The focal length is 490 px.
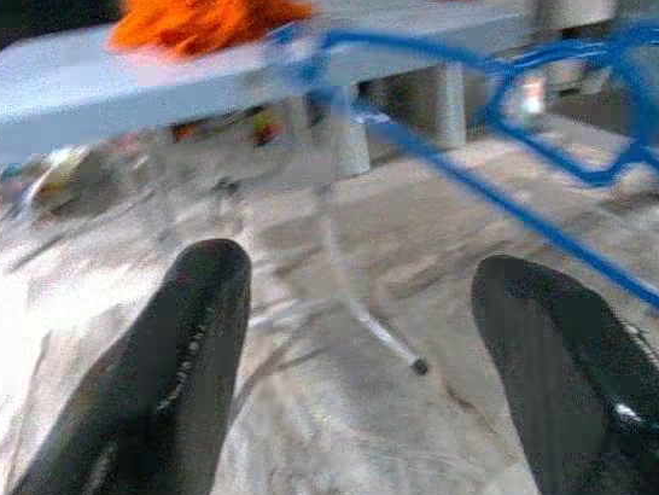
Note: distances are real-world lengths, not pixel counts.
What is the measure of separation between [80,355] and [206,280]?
4.418ft

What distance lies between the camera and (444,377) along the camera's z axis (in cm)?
105.8

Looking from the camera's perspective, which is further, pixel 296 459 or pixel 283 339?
pixel 283 339

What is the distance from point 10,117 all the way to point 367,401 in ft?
2.66

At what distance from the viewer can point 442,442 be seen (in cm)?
93.6

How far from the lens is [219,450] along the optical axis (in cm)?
7.8

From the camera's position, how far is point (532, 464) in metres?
0.08

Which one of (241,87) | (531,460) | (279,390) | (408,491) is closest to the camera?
(531,460)

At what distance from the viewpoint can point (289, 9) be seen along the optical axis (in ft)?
2.54

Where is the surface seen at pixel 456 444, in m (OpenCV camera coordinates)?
(0.242, 0.375, 0.929)

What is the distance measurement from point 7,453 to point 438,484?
88.7 cm

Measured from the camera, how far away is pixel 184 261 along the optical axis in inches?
3.49

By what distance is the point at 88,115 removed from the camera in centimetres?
52.0

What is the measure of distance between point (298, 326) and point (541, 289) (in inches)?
46.77

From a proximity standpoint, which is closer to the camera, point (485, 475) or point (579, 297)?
point (579, 297)

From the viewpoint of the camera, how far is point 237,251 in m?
0.09

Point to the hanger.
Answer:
(490,193)

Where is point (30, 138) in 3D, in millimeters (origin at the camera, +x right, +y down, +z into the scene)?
(-315, -115, 512)
